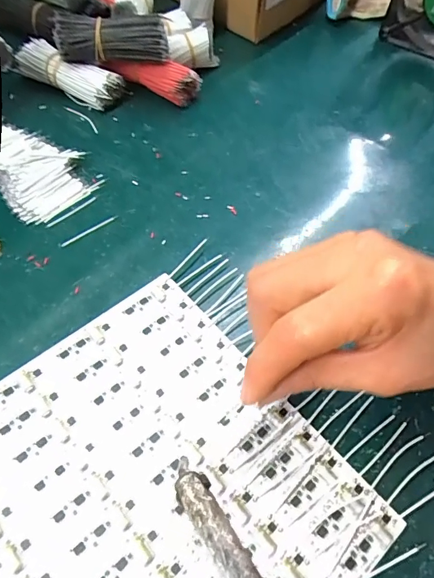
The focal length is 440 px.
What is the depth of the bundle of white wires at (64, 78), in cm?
39.0
